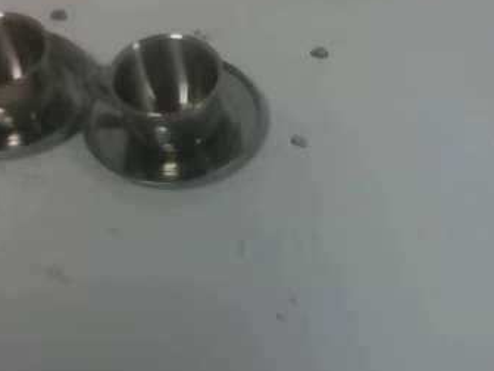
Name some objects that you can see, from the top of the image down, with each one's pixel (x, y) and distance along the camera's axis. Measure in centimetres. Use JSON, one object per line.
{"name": "metal cup", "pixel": [165, 89], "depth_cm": 46.7}
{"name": "round metal saucer", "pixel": [243, 128], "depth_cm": 47.5}

